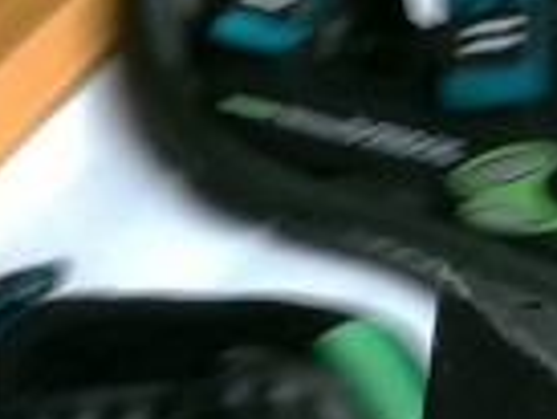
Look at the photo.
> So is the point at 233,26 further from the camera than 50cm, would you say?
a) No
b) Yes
a
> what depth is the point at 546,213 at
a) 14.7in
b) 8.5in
b
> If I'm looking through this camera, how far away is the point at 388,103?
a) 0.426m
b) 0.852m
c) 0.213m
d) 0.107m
c
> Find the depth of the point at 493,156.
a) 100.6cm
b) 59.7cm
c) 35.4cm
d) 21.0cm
d
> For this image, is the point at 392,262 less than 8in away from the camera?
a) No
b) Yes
a
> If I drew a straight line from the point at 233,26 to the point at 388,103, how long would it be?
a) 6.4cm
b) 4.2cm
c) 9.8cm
b
